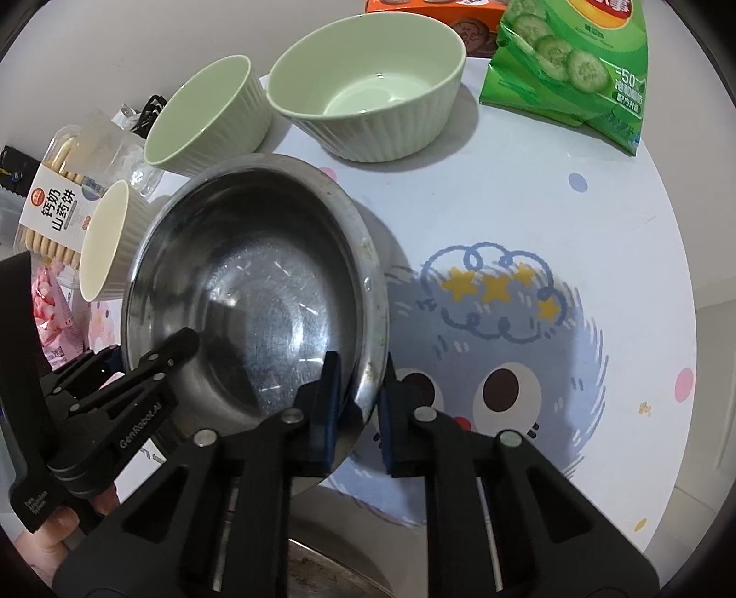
Q: How much farther off is pixel column 312, row 492 than pixel column 301, row 117? Measure in metres.
A: Looks like 0.026 m.
